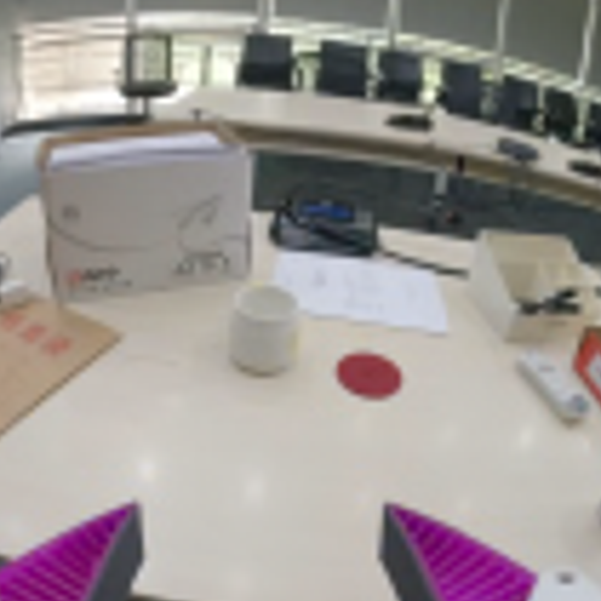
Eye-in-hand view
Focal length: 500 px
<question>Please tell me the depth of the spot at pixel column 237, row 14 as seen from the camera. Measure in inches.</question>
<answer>around 177.6 inches</answer>
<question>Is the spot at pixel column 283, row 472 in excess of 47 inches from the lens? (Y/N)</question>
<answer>N</answer>
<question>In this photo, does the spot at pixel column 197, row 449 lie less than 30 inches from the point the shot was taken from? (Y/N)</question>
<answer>Y</answer>
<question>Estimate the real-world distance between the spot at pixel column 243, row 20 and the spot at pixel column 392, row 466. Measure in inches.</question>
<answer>around 201.0 inches</answer>
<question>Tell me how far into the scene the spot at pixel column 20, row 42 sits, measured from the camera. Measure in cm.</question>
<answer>around 412.4 centimetres</answer>
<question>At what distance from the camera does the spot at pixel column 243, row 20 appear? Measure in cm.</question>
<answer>around 454.8 centimetres</answer>
